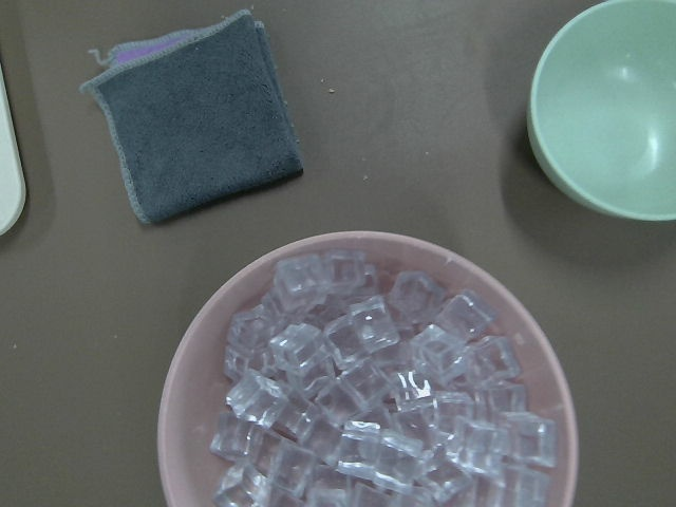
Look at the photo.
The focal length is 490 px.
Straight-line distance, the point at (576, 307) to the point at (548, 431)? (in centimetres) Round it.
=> 12 centimetres
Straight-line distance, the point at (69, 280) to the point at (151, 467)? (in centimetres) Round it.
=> 14 centimetres
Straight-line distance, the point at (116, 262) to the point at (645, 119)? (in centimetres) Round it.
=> 38 centimetres
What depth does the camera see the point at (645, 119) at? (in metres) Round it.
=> 0.33 metres
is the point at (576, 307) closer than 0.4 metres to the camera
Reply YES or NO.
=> YES
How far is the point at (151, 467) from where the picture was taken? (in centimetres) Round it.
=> 34 centimetres
